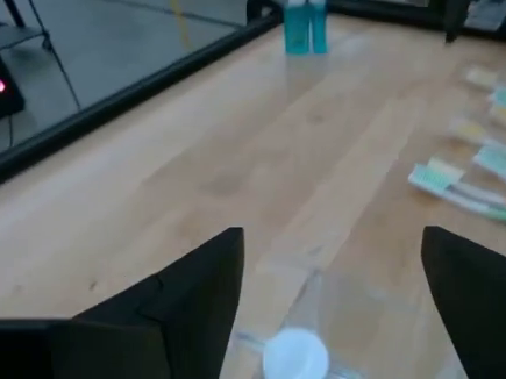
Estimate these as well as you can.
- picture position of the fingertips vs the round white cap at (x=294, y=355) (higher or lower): Higher
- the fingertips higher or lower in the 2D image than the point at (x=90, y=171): Lower
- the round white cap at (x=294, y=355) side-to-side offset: 0.4 in to the left
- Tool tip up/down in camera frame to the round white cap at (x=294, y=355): Down
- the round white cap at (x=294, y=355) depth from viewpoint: 8.6 in
